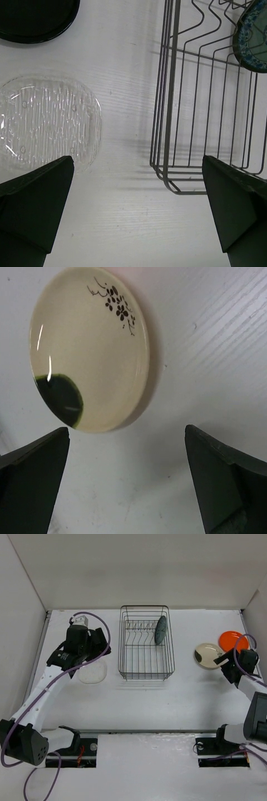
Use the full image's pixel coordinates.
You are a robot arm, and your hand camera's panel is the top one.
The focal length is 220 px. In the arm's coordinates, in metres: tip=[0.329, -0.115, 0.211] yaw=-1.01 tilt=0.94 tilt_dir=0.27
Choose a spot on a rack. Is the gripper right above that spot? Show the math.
Rack: at (161, 111)
Spot straight below the gripper: (94, 146)
Offset right in the picture ≈ 0.112 m
Offset up in the picture ≈ 0.057 m
Picture right, in the arm's axes = (cos(yaw), sin(yaw)) = (cos(-1.01), sin(-1.01)) = (0.532, -0.847)
Picture up, in the arm's axes = (-sin(yaw), cos(yaw)) = (0.847, 0.532)
Move = offset right × picture right + offset up × picture up = 0.112 × (0.532, -0.847) + 0.057 × (0.847, 0.532) = (0.108, -0.065) m
Goal = tip + move = (0.329, -0.115) + (0.108, -0.065) = (0.437, -0.180) m
Length of the move = √(0.108² + (-0.065)²) = 0.126 m
Lined up (within 0.02 m)? 0.126 ≥ 0.02, so no
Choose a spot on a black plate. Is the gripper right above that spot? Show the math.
Black plate: at (20, 17)
Spot straight below the gripper: (94, 146)
Offset right in the picture ≈ -0.095 m
Offset up in the picture ≈ 0.172 m
Picture right, in the arm's axes = (cos(yaw), sin(yaw)) = (cos(-1.01), sin(-1.01)) = (0.532, -0.847)
Picture up, in the arm's axes = (-sin(yaw), cos(yaw)) = (0.847, 0.532)
Move = offset right × picture right + offset up × picture up = -0.095 × (0.532, -0.847) + 0.172 × (0.847, 0.532) = (0.095, 0.172) m
Goal = tip + move = (0.329, -0.115) + (0.095, 0.172) = (0.424, 0.057) m
Length of the move = √(0.095² + 0.172²) = 0.196 m
Lined up (within 0.02 m)? 0.196 ≥ 0.02, so no
